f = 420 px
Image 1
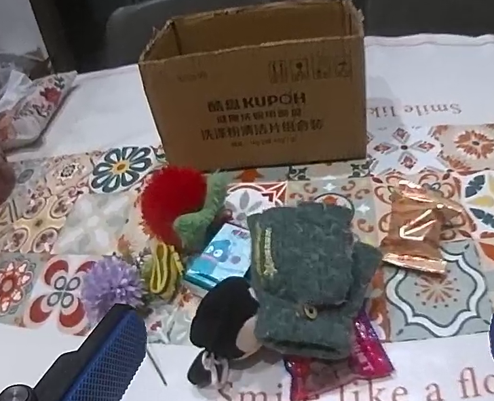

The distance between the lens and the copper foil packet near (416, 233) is 334 mm.
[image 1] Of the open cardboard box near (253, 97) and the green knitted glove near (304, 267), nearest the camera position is the green knitted glove.
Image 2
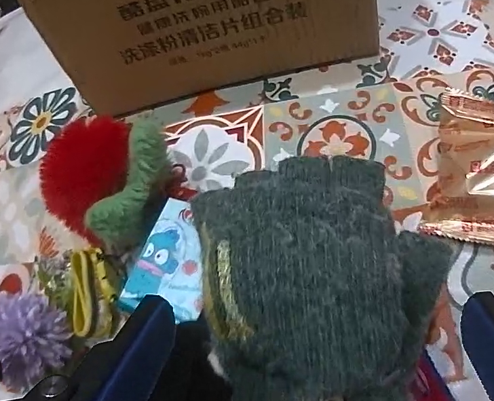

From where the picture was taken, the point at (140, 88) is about 304 mm away.
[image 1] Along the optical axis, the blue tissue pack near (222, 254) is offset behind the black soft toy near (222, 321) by 84 mm.
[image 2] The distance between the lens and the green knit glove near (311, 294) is 131 mm.
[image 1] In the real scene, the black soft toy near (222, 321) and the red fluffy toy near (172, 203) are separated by 138 mm, point to point.
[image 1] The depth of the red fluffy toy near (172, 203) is 383 mm.
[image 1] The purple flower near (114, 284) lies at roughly 334 mm from the camera.
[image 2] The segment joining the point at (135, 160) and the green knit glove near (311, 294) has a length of 137 mm.
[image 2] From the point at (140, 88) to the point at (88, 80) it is 42 mm.
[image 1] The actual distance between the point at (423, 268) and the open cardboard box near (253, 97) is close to 233 mm.
